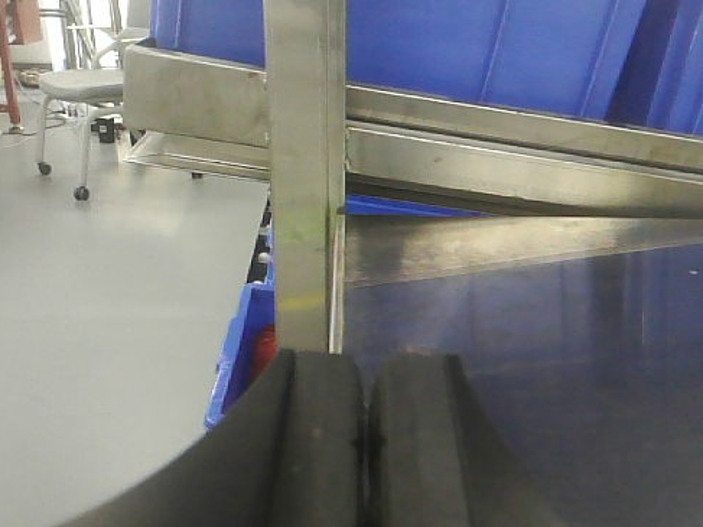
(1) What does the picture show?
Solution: A gripper over a shiny metal surface beside a steel post, with blue bins on a metal shelf, a grey floor and a chair on wheels in the background.
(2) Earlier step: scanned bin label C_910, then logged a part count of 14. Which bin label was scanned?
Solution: C_910
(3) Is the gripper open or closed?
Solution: The gripper looks closed, with its two fingers together.
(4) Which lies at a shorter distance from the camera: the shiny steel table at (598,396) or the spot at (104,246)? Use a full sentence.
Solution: The shiny steel table at (598,396) and the spot at (104,246) differ in depth, and the closer of them is the shiny steel table at (598,396).
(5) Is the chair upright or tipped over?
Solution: Upright.
